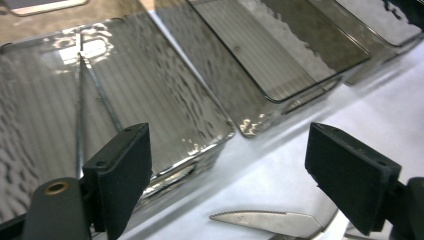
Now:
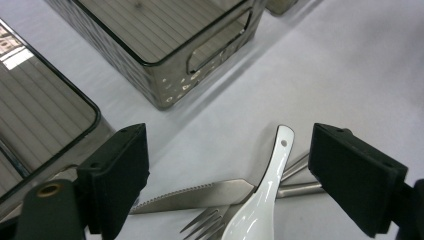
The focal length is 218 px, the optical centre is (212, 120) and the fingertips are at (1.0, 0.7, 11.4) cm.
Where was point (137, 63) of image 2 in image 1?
[261, 97]
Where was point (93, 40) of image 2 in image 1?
[206, 67]
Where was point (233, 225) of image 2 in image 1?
out of view
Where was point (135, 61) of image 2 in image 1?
[259, 95]
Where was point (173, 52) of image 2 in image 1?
[290, 97]
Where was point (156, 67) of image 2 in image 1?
[275, 104]
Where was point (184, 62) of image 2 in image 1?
[286, 105]
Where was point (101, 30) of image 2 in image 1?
[232, 63]
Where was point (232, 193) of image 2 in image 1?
[300, 226]
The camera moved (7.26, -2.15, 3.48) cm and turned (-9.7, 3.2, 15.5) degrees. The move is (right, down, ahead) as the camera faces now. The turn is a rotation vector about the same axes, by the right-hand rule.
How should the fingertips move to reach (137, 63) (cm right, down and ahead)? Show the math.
Same point in image 1: (261, 97)
Lens distortion: small
Without the rotation = (261, 97) rotated by (9.7, -3.2, -15.5) degrees = (237, 48)
Parallax in x = 237 - 137 = 100 px
Pixels from centre = 237 - 212 = 25 px
Depth = (focal length · move right - pixels from centre · move ahead) / parallax = (218 · 7.26 - 25 · 3.48) / 100 = (1582.68 - 87) / 100 = 1495.68 / 100 = 15.0 cm
Right of the camera = (x - centre x) · depth / focal length = (137 - 212) · 15.0 / 218 = -5.2 cm
Down from the camera = (y - centre y) · depth / focal length = (63 - 120) · 15.0 / 218 = -3.9 cm
Offset = (right, down, depth) - fingertips = (-5.2, -3.9, 15.0) - (1.0, 0.7, 11.4) = (-6.2, -4.6, 3.6) cm
Between the fingers? no
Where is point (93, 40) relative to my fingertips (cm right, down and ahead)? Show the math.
Same point in image 1: (206, 67)
Lens distortion: small
Without the rotation = (206, 67) rotated by (9.7, -3.2, -15.5) degrees = (173, 31)
Parallax in x = 173 - 93 = 80 px
Pixels from centre = 173 - 212 = -39 px
Depth = (focal length · move right - pixels from centre · move ahead) / parallax = (218 · 7.26 - (-39) · 3.48) / 80 = (1582.68 - (-135.72)) / 80 = 1718.4 / 80 = 21.5 cm
Right of the camera = (x - centre x) · depth / focal length = (93 - 212) · 21.5 / 218 = -11.7 cm
Down from the camera = (y - centre y) · depth / focal length = (40 - 120) · 21.5 / 218 = -7.9 cm
Offset = (right, down, depth) - fingertips = (-11.7, -7.9, 21.5) - (1.0, 0.7, 11.4) = (-12.7, -8.6, 10.1) cm
Between the fingers? no
